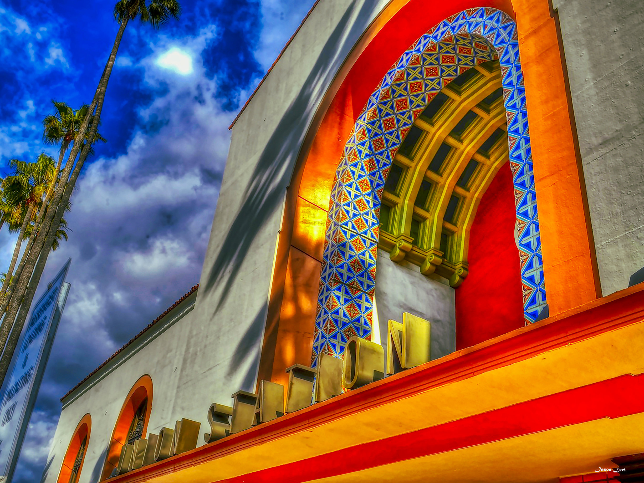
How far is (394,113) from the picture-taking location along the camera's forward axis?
29.8 ft

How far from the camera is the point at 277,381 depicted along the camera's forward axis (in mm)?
7633

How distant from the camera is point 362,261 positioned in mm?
8466

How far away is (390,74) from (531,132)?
4.26 m

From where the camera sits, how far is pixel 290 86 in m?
10.9

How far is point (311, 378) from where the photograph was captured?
20.0 ft

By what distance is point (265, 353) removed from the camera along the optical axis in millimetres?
7931

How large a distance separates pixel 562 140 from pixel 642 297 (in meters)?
2.27

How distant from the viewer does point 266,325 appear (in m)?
8.24

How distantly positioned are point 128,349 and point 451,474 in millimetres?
11812

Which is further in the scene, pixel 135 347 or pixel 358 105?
pixel 135 347

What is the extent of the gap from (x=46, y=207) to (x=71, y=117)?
12.1 feet

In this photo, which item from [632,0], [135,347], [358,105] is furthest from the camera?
[135,347]

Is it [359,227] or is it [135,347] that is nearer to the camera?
[359,227]

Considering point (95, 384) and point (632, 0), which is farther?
point (95, 384)

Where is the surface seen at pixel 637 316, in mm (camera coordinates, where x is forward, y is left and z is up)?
(2667, -1402, -333)

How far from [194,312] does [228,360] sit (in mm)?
2170

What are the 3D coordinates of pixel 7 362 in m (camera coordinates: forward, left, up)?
(13.71, 7.15, -2.74)

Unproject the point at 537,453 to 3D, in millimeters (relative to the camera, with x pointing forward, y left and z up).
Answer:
(4130, -1481, -1457)

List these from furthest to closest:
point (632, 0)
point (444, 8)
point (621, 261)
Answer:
1. point (444, 8)
2. point (632, 0)
3. point (621, 261)

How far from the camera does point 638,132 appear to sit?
13.3 feet

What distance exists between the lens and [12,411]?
1132 centimetres

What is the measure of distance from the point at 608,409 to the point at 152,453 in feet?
19.8
